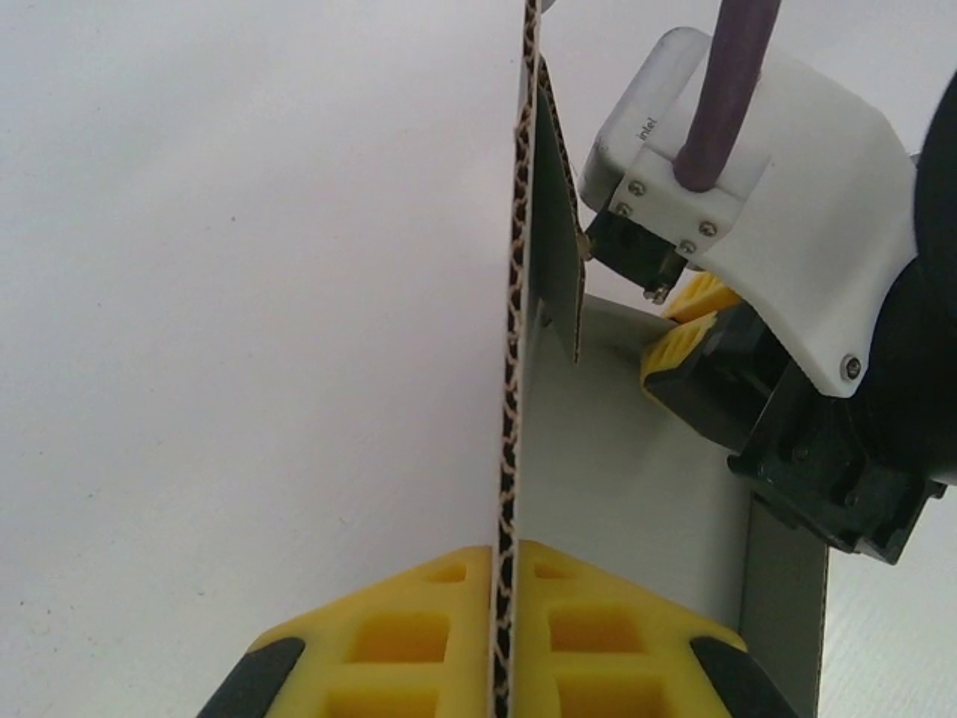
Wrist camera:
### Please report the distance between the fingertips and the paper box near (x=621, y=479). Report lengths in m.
0.152

